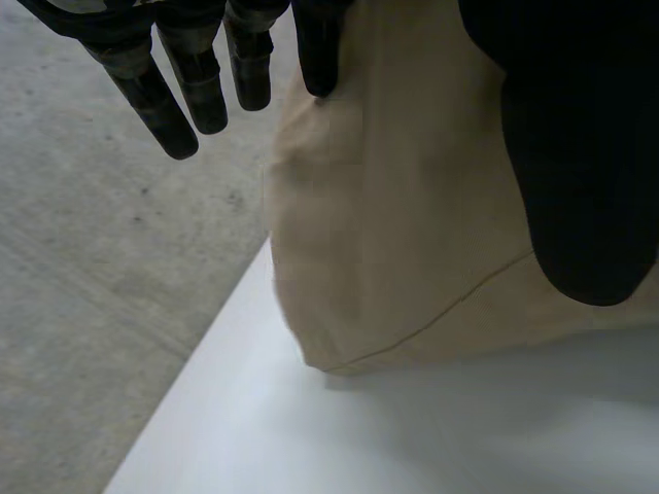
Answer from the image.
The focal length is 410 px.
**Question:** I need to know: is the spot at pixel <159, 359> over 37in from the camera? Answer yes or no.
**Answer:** no

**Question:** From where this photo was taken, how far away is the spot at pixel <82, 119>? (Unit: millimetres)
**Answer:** 489mm

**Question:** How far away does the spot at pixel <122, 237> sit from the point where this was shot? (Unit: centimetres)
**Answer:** 49.0cm

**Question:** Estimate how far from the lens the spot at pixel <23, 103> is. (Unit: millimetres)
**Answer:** 455mm

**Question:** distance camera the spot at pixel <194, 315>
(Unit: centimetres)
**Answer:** 52.5cm

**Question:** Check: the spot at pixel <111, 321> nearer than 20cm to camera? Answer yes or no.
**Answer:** no

